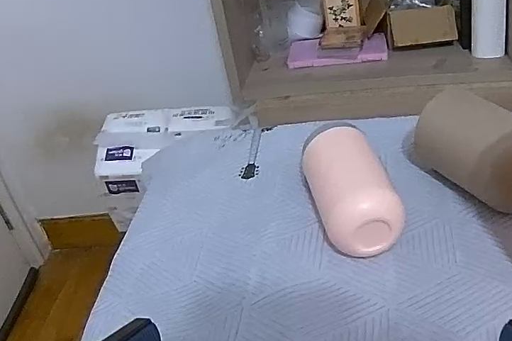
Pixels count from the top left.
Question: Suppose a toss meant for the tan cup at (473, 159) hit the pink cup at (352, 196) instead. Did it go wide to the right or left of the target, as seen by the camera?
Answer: left

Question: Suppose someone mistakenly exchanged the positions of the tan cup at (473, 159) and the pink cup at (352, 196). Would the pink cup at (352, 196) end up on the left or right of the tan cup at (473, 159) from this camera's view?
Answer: right

